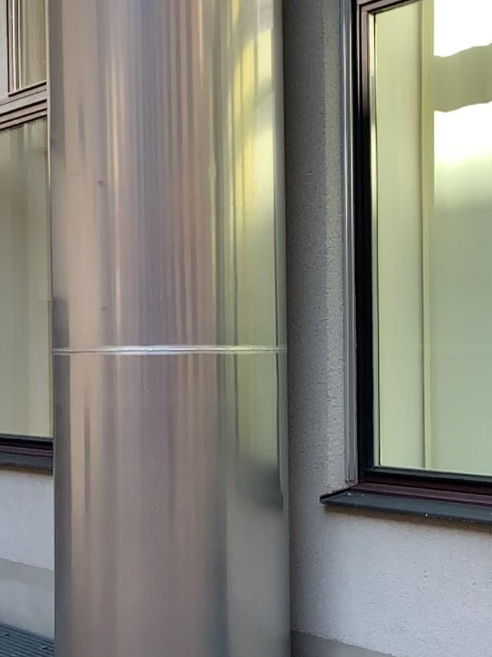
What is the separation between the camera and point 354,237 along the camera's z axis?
13.2 feet

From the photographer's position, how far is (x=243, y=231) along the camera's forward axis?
387 centimetres

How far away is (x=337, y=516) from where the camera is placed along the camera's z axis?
3.93 meters

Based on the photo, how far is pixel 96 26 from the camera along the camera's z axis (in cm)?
357

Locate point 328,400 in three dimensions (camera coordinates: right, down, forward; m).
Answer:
(0.29, 0.26, 4.04)

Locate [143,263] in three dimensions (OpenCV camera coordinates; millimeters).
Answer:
(-317, -201, 3565)

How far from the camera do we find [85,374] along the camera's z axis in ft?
11.7

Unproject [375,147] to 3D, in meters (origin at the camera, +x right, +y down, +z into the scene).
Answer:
(0.47, -0.66, 4.14)

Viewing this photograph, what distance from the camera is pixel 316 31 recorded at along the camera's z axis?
4.09 metres

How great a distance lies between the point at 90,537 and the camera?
3552 millimetres

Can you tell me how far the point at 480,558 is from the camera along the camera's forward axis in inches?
135

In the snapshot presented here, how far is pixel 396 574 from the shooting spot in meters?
3.72
